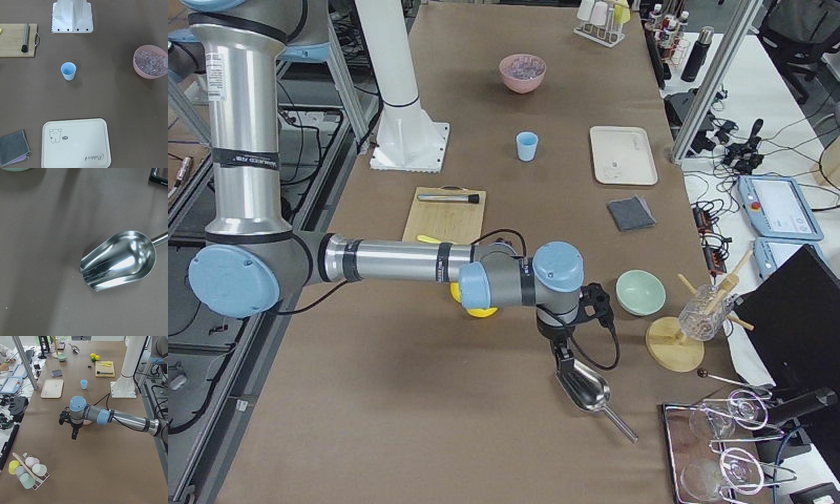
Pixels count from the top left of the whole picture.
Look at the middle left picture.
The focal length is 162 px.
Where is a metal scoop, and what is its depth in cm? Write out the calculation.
Location: (119, 260)
Opposite edges: (135, 230), (147, 274)
Apparent size = sqrt((147 - 135)^2 + (274 - 230)^2) = 46 px
Physical size: about 8.7 cm
Depth = focal length * physical size / apparent size = 162 * 8.7 / 46 = 30.6 cm
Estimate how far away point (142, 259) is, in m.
0.32
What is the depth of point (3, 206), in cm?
33.3
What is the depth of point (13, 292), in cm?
32.4
